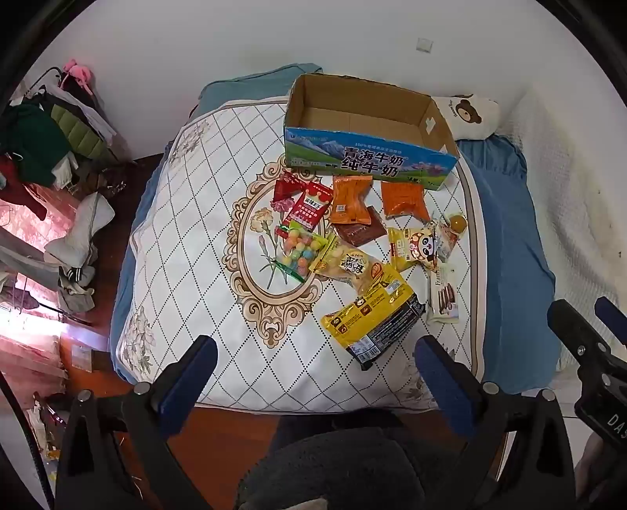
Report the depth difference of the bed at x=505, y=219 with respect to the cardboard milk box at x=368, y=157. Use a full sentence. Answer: Depth-wise, the bed at x=505, y=219 exceeds the cardboard milk box at x=368, y=157 by 0.426 metres.
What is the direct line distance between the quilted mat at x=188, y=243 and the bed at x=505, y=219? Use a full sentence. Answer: The bed at x=505, y=219 lies at a distance from the quilted mat at x=188, y=243 of about 1.144 metres.
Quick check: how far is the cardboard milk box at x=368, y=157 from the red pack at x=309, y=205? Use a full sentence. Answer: The segment joining the cardboard milk box at x=368, y=157 and the red pack at x=309, y=205 has a length of 0.136 metres.
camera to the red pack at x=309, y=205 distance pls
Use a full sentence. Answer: The camera is separated from the red pack at x=309, y=205 by 0.423 metres.
